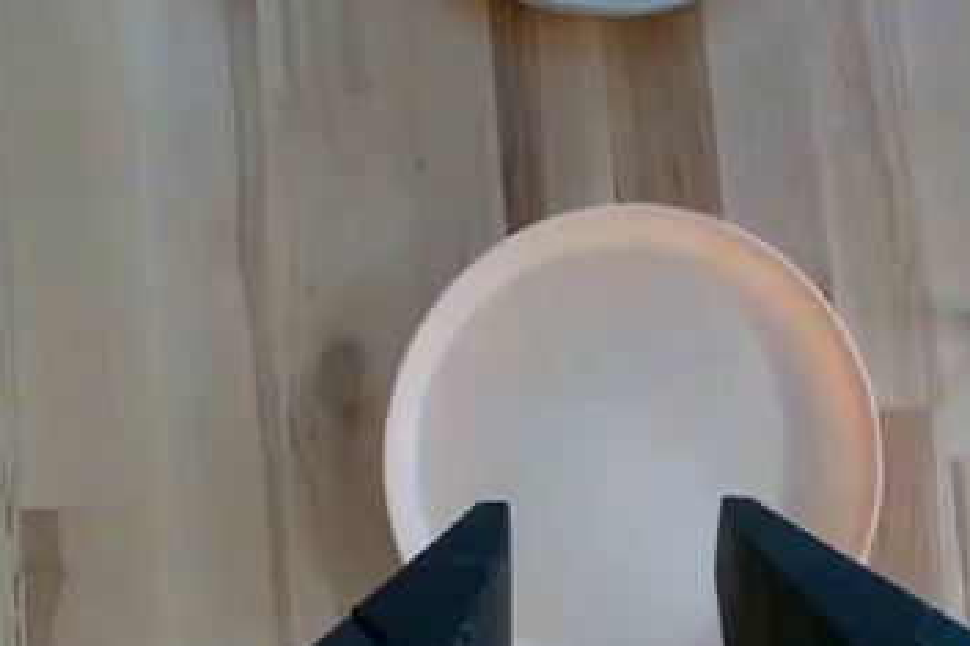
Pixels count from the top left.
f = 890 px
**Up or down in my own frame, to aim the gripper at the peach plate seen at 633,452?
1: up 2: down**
2: down

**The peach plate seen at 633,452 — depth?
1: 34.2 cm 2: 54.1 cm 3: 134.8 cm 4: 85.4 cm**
1: 34.2 cm

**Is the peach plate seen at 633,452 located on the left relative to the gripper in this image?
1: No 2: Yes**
1: No

